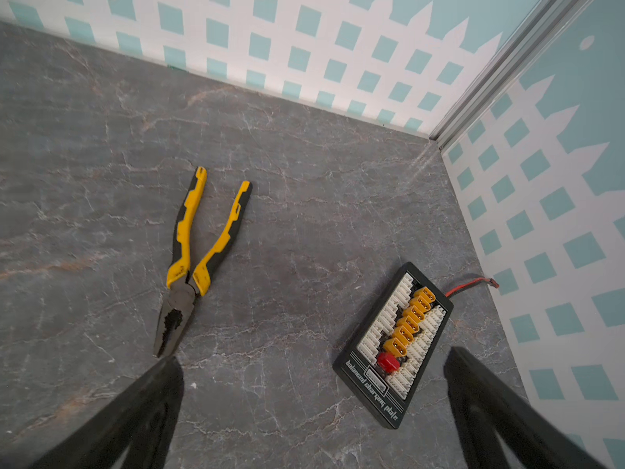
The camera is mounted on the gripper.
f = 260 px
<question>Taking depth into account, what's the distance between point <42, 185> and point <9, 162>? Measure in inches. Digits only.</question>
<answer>1.5</answer>
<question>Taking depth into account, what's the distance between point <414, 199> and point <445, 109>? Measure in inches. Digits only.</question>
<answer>8.3</answer>
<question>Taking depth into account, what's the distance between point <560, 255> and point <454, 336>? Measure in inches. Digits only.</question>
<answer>6.5</answer>
